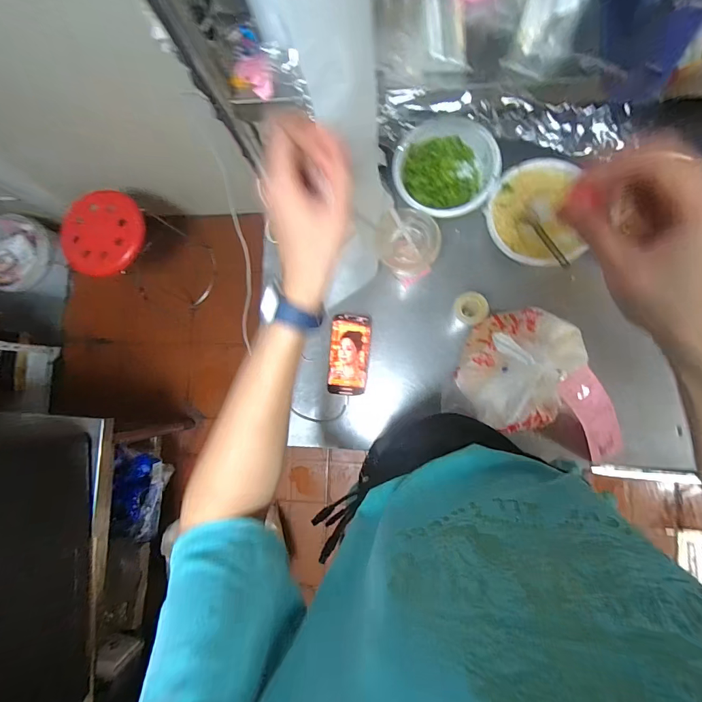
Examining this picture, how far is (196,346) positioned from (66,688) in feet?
3.56

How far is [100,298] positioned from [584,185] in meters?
1.89

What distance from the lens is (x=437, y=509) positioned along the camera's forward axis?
36.4 cm

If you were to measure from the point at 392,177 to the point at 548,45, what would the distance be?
274mm

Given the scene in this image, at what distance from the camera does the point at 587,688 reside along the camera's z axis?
0.20m

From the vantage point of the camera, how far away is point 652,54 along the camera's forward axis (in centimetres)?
40.1

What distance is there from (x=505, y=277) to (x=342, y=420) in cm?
39.1

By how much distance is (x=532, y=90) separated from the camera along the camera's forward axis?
45.0 centimetres

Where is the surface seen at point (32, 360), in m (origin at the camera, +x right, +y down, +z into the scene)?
(-1.362, 0.042, 1.653)

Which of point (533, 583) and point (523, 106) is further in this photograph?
point (523, 106)

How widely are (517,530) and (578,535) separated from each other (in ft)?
0.15

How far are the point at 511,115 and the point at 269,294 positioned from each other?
386mm

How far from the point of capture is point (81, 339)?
5.567 feet

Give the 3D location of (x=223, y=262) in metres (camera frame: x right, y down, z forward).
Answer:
(-0.525, -0.363, 1.589)

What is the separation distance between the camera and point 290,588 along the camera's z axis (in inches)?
12.58

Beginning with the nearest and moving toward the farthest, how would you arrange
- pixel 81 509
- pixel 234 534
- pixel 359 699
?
1. pixel 359 699
2. pixel 234 534
3. pixel 81 509

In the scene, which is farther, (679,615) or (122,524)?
(122,524)

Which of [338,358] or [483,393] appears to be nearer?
[483,393]

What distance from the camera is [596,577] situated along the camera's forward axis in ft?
0.89

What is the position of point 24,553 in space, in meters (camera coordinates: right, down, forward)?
(-0.674, 0.418, 0.797)

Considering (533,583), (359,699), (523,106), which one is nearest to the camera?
(359,699)

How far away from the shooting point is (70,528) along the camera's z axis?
35.79 inches

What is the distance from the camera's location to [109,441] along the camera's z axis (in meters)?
1.04
